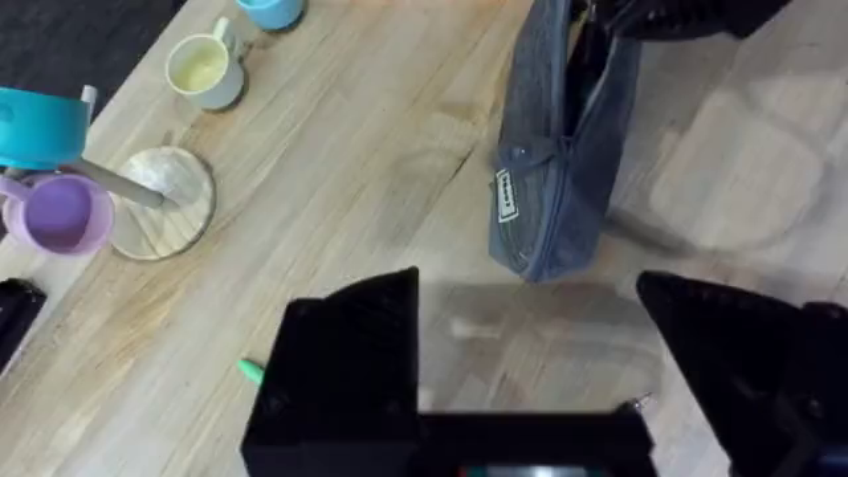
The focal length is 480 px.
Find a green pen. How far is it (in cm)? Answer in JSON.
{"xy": [252, 365], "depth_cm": 37.3}
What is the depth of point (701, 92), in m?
0.378
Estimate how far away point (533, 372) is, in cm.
34.9
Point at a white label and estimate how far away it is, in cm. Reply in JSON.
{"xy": [508, 207], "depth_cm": 33.3}
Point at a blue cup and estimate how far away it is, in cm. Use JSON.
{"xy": [43, 119], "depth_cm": 24.7}
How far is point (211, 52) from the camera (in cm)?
41.3
